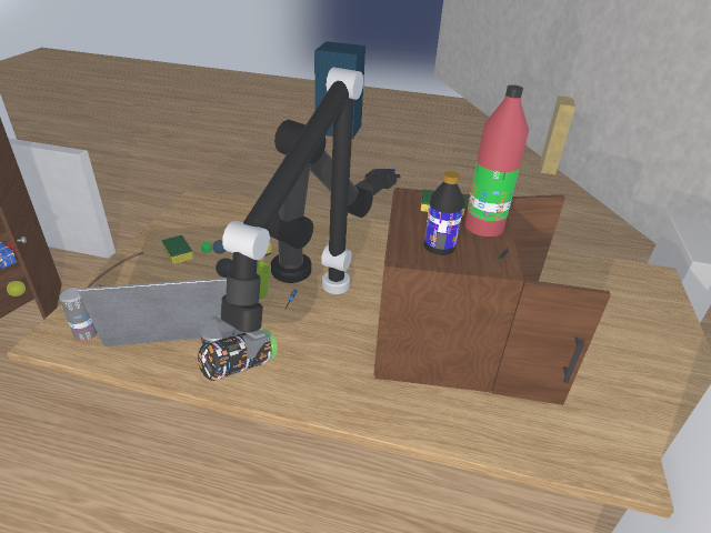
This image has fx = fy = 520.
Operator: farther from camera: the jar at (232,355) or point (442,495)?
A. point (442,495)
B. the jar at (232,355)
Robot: A.
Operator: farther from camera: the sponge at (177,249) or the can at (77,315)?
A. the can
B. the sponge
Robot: B.
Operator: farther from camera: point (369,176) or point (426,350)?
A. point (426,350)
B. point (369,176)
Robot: B.
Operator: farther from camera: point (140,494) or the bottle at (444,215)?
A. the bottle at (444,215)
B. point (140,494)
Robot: B.
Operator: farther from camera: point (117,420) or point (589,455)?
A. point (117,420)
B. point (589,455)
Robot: A.
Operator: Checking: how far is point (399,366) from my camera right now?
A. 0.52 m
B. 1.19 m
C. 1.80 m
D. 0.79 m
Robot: B.
